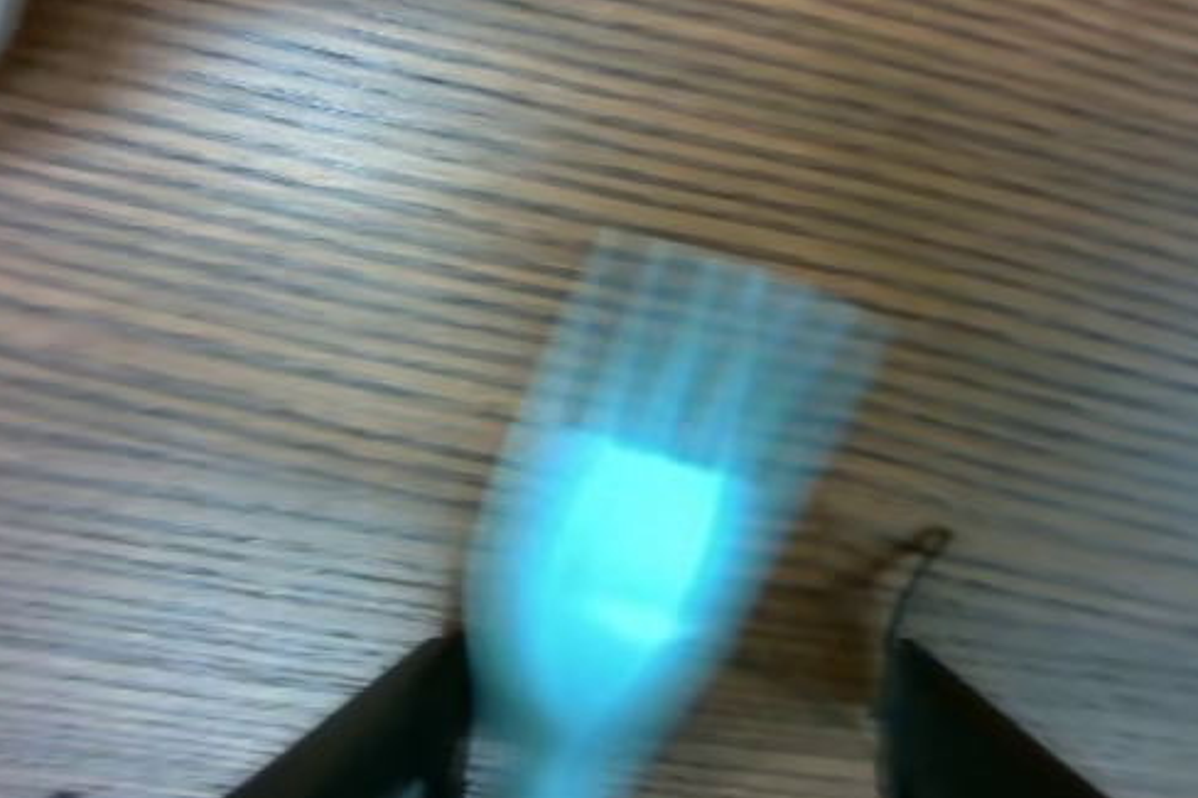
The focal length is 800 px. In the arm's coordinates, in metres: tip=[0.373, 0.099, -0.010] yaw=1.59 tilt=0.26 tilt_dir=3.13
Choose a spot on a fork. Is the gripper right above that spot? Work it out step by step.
Fork: pixel (673, 453)
Spot straight below the gripper: (671, 671)
Gap right in the picture ≈ 0.000 m
Gap up in the picture ≈ 0.027 m
Picture right, in the arm's axes = (cos(yaw), sin(yaw)) = (cos(1.59), sin(1.59)) = (-0.019, 1.000)
Picture up, in the arm's axes = (-sin(yaw), cos(yaw)) = (-1.000, -0.019)
Move = gap right × picture right + gap up × picture up = 0.000 × (-0.019, 1.000) + 0.027 × (-1.000, -0.019) = (-0.027, -0.001) m
New position = tip + move = (0.373, 0.099) + (-0.027, -0.001) = (0.346, 0.098) m
Distance to move = √((-0.027)² + (-0.001)²) = 0.027 m
Lined up (within 0.02 m)? 0.027 ≥ 0.02, so no
